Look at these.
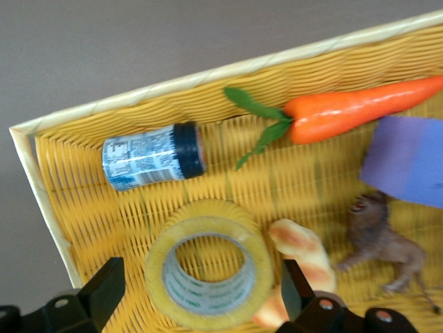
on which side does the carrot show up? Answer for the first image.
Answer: Right
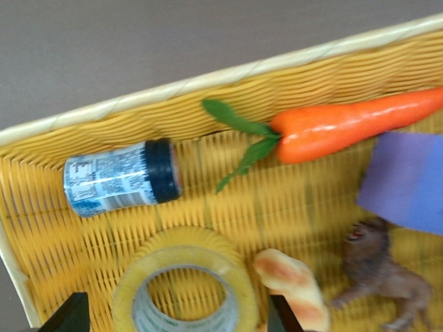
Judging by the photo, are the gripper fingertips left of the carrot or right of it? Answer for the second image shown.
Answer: Left
